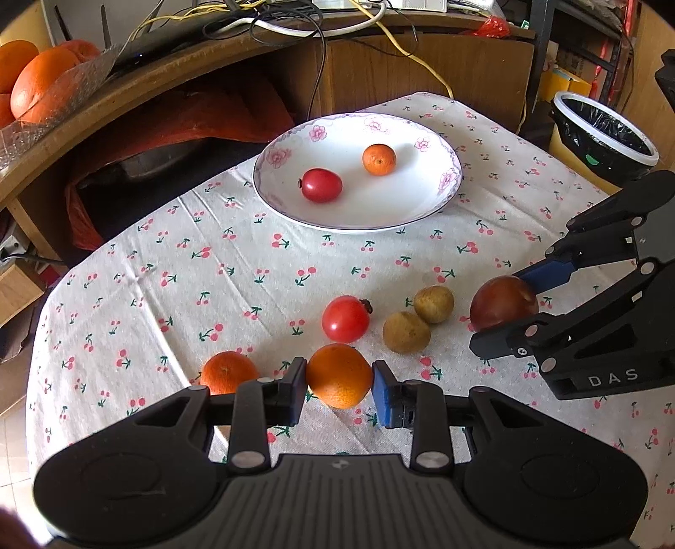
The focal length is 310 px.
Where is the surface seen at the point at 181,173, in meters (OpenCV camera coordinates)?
(-0.216, -0.165, 0.373)

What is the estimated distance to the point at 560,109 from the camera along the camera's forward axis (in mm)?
403

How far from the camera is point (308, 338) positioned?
0.202 metres

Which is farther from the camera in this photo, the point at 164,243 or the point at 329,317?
the point at 164,243

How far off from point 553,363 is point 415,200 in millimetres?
192

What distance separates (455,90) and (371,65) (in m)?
0.165

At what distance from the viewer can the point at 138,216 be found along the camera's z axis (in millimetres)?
344

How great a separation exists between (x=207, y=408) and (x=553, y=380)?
124 millimetres

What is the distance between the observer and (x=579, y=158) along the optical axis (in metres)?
0.415

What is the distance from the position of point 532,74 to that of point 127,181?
0.751 m

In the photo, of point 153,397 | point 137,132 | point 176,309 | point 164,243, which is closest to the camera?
point 153,397

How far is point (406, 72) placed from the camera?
1.143 feet

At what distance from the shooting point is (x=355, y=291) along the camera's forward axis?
8.68 inches

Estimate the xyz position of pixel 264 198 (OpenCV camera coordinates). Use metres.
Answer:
(-0.058, -0.074, 0.234)

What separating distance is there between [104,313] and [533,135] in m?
0.881

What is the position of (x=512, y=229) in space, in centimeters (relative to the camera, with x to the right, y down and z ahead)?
(15.4, -5.6, 24.3)

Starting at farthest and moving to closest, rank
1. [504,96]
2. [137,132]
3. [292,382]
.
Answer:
[504,96], [137,132], [292,382]

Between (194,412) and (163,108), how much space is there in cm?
42.4

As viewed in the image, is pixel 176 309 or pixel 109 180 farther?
pixel 109 180

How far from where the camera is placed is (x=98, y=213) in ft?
1.021

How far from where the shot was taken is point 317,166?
293 mm

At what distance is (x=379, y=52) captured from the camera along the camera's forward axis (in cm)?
31.2

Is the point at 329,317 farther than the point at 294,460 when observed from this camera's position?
Yes
